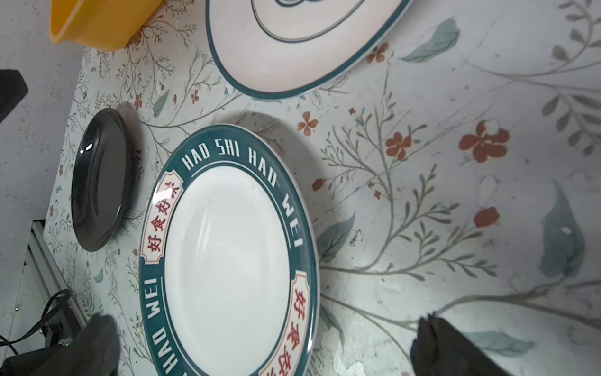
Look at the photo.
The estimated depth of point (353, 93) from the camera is 177 mm.
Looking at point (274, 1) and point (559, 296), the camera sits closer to point (559, 296).
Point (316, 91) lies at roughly 193 mm from the camera.
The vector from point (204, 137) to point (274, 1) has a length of 103 mm.
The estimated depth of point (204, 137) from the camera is 228 mm.
